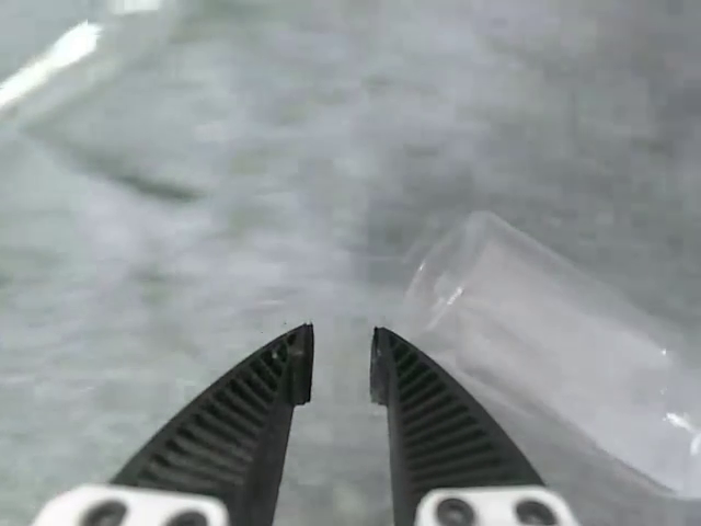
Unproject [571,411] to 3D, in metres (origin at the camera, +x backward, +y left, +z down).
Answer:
(-0.163, -0.069, 0.049)

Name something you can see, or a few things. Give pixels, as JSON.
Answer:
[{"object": "clear bottle", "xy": [549, 362]}]

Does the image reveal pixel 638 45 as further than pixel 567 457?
No

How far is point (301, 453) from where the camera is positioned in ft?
0.553

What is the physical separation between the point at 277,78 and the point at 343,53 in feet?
0.062

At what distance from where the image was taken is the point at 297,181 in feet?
0.468

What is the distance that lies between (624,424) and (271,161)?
14.2 centimetres

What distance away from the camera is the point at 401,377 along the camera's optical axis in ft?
0.370

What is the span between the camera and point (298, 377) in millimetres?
119

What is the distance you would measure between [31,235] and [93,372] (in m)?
0.047

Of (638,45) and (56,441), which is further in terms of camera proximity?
(56,441)

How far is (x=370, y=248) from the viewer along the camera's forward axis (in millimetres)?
148

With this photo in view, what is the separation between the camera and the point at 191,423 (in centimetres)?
9.5

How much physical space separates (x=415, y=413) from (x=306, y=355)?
3.4 centimetres

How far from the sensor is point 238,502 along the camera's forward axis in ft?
0.256

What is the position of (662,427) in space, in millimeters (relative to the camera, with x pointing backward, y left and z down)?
(-165, -100, 54)

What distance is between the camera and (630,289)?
15.1cm
